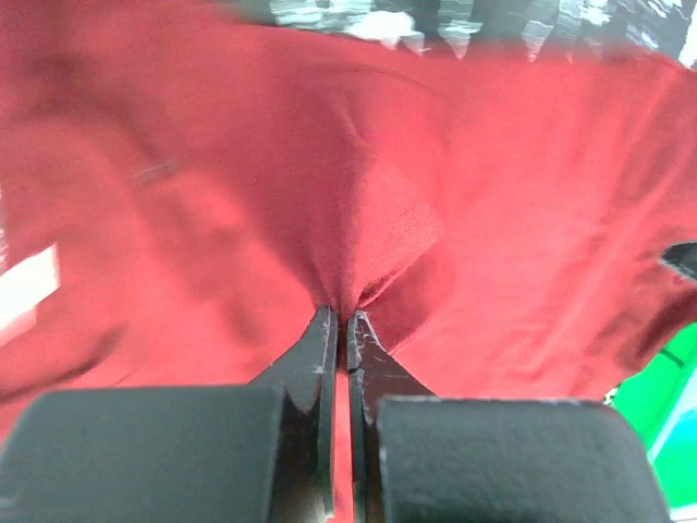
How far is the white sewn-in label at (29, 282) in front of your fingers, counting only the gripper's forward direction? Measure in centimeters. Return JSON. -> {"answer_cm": 6.0}
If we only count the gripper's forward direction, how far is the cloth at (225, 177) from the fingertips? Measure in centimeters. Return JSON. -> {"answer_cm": 10.5}
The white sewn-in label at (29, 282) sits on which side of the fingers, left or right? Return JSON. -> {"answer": "left"}
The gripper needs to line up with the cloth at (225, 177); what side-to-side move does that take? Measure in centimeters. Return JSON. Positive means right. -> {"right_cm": -6.7}
